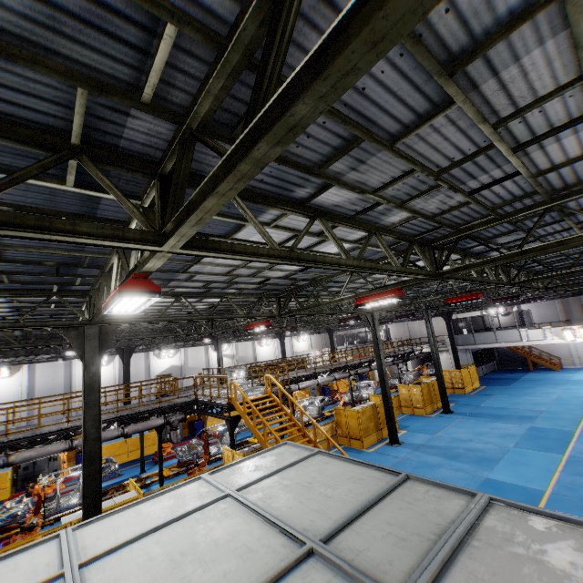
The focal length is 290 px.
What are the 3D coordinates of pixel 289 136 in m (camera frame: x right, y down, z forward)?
(-0.02, -1.02, 1.92)

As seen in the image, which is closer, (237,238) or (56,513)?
(237,238)

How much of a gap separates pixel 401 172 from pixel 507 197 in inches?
128

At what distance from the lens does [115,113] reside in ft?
9.73

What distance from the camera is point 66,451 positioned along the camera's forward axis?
1277 centimetres

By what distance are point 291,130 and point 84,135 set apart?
2714 millimetres

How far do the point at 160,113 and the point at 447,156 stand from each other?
4018 millimetres

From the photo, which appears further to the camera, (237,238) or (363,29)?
(237,238)

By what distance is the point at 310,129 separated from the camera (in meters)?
3.54

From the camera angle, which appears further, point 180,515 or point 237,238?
point 237,238

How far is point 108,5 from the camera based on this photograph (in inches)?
81.8

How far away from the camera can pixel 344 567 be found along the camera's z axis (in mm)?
2764

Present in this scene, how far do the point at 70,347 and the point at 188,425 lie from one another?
1401 centimetres

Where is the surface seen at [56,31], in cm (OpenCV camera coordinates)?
(-177, -196, 219)

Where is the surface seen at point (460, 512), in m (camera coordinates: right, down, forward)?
(1.99, 2.60, 3.43)

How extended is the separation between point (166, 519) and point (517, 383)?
118 feet

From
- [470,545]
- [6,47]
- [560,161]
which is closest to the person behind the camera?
[6,47]

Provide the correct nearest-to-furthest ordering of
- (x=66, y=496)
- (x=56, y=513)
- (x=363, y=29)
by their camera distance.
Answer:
(x=363, y=29), (x=56, y=513), (x=66, y=496)

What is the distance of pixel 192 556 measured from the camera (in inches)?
128

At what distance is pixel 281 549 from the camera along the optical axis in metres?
3.18

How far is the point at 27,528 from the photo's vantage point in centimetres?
1098

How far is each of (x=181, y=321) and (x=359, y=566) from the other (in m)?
9.75

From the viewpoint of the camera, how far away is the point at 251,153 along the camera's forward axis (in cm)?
204
